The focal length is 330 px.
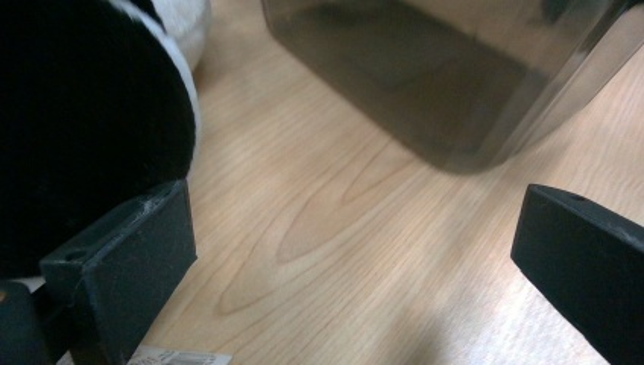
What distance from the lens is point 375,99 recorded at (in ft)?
0.565

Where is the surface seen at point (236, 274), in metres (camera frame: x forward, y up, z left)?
(0.126, -0.035, 0.033)

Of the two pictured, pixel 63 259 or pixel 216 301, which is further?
pixel 216 301

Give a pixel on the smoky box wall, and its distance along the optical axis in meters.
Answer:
(447, 75), 0.126 meters

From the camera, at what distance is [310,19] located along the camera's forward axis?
183 millimetres

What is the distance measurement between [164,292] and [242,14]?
0.808 feet

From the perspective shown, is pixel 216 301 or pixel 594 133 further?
pixel 594 133

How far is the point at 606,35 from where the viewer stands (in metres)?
0.100

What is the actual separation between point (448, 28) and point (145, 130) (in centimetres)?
10.6

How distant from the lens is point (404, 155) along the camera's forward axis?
0.166 metres

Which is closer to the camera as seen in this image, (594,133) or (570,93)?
(570,93)

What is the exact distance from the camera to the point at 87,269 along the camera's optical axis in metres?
0.051

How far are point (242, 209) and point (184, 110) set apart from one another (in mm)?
56

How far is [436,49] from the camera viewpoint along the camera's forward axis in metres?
0.123

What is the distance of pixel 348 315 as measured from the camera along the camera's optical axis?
0.118m

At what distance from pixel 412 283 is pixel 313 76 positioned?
138 millimetres

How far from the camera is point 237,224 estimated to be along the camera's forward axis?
5.52 inches

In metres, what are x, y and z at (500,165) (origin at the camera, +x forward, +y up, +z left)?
(0.160, 0.009, -0.087)
